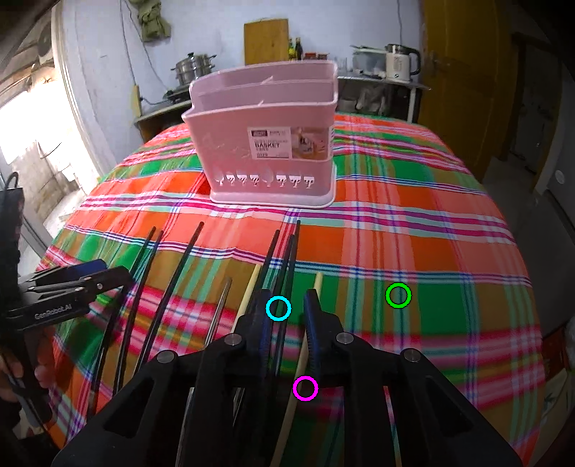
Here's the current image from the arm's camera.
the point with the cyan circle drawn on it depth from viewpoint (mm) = 156
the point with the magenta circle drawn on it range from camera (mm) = 116
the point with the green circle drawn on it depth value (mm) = 149
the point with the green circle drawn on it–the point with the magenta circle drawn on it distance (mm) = 95
